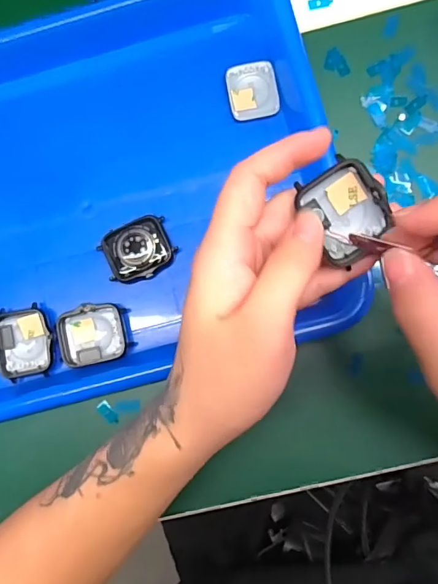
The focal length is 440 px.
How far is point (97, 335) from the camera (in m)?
0.289
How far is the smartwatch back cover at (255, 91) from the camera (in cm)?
30.4
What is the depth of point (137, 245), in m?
0.291
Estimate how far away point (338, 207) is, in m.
0.207
